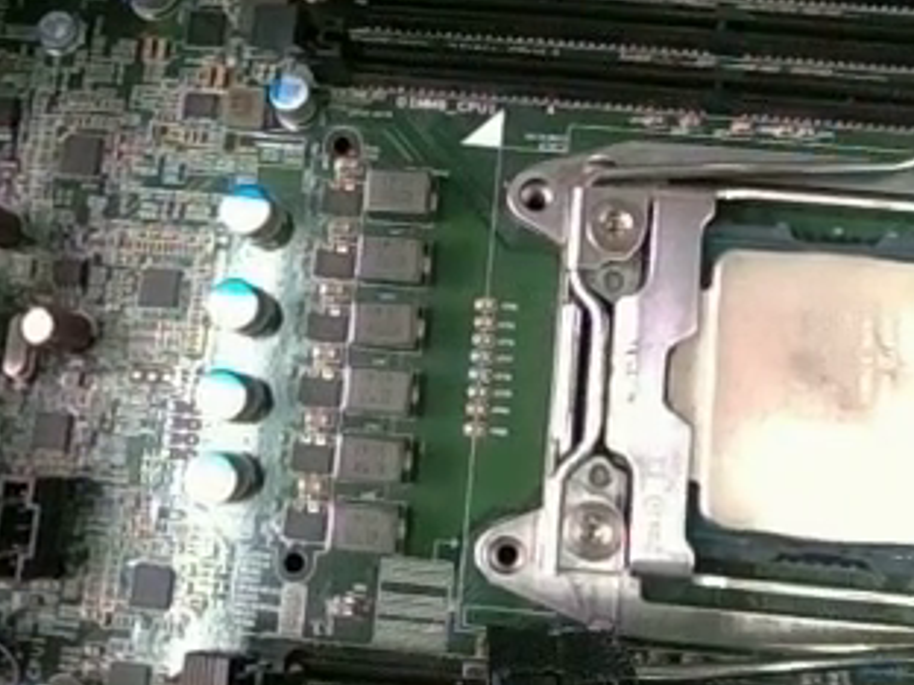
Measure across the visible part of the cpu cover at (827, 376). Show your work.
Physical size ≈ 7.7 cm
Opposite edges: (821, 666), (832, 160)
Apparent size = √((832 - 821)² + (666 - 160)²) = 506 px
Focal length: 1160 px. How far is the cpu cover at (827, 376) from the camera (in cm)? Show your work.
Depth = focal length × physical size / apparent size = 1160 × 7.7 / 506 = 17.7 cm
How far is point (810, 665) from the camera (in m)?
0.170
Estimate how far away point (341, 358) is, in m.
0.182
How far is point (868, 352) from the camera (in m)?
0.172
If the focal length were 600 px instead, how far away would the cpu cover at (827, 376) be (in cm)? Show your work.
Depth = focal length × physical size / apparent size = 600 × 7.7 / 506 = 9.1 cm
